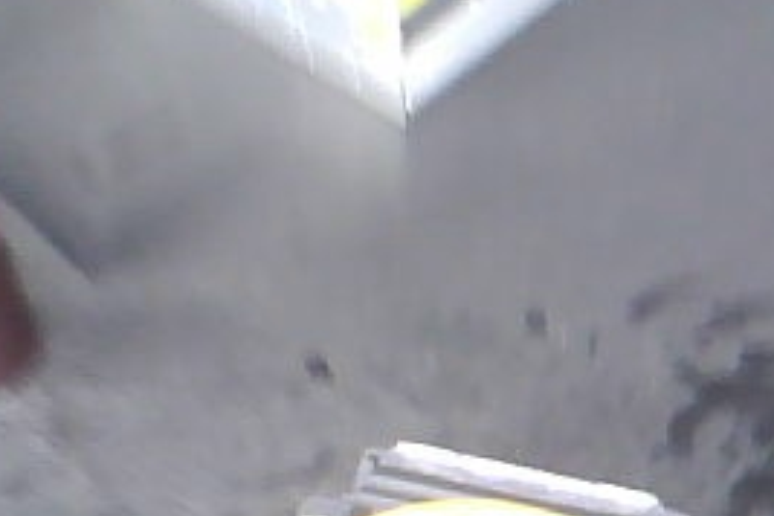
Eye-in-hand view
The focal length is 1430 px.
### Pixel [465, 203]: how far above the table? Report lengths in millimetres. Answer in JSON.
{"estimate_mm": 0}

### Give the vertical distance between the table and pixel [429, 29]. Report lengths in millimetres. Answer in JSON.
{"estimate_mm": 21}

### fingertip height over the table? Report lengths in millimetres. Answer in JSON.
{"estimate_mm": 200}

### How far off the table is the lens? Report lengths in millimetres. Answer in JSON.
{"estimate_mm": 312}

